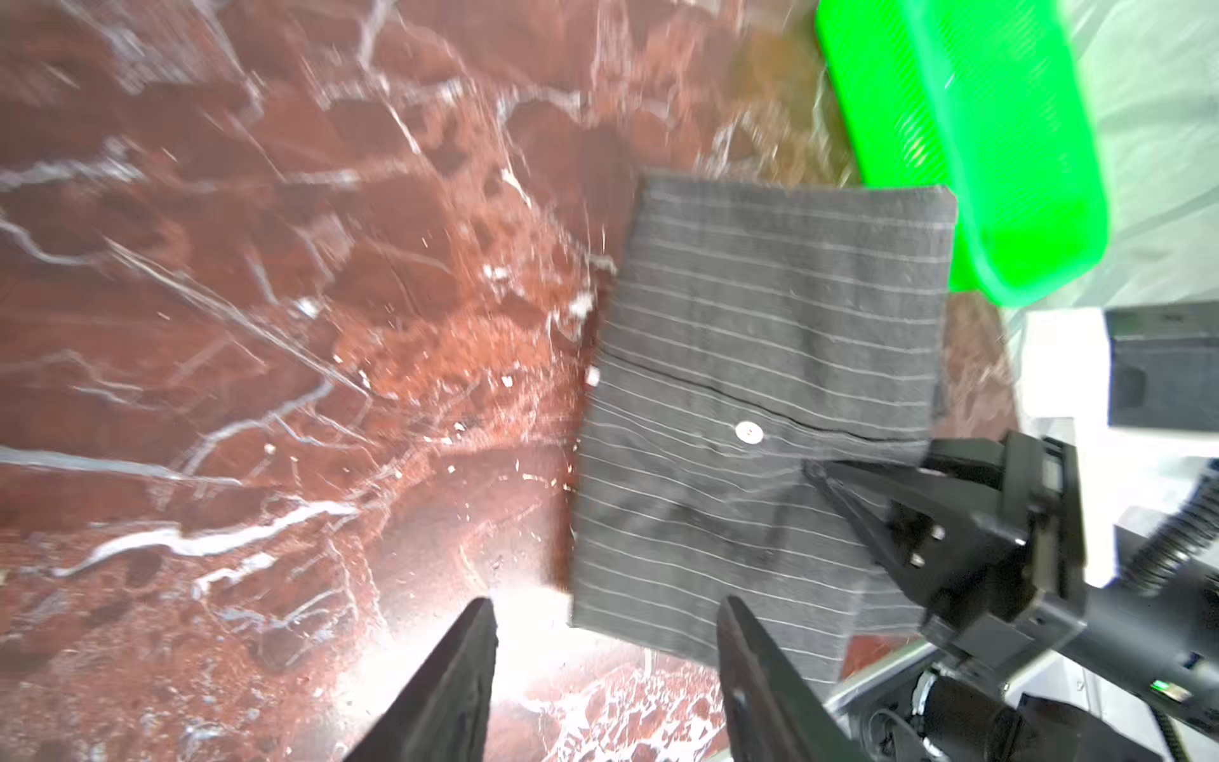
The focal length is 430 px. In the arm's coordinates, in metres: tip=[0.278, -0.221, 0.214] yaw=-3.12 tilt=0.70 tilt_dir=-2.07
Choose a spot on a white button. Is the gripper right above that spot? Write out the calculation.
White button: pixel (746, 430)
Spot straight below the gripper: (482, 501)
Gap right in the image ≈ 0.113 m
Gap up in the image ≈ 0.042 m
Image right, in the arm's axes = (cos(yaw), sin(yaw)) = (cos(-3.12), sin(-3.12)) = (-1.000, -0.022)
Image up, in the arm's axes = (-sin(yaw), cos(yaw)) = (0.022, -1.000)
Move = gap right * image right + gap up * image up = 0.113 * (-1.000, -0.022) + 0.042 * (0.022, -1.000) = (-0.112, -0.044) m
New position = tip + move = (0.278, -0.221) + (-0.112, -0.044) = (0.166, -0.265) m
Length of the move = sqrt((-0.112)^2 + (-0.044)^2) = 0.120 m
Lined up (within 0.02 m)? 0.120 >= 0.02, so no
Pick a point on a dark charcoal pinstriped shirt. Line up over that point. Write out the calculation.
Dark charcoal pinstriped shirt: pixel (768, 358)
Spot straight below the gripper: (482, 501)
Gap right in the image ≈ 0.121 m
Gap up in the image ≈ 0.075 m
Image right, in the arm's axes = (cos(yaw), sin(yaw)) = (cos(-3.12), sin(-3.12)) = (-1.000, -0.022)
Image up, in the arm's axes = (-sin(yaw), cos(yaw)) = (0.022, -1.000)
Move = gap right * image right + gap up * image up = 0.121 * (-1.000, -0.022) + 0.075 * (0.022, -1.000) = (-0.119, -0.078) m
New position = tip + move = (0.278, -0.221) + (-0.119, -0.078) = (0.159, -0.299) m
Length of the move = sqrt((-0.119)^2 + (-0.078)^2) = 0.142 m
Lined up before moving (within 0.02 m)? 0.142 >= 0.02, so no
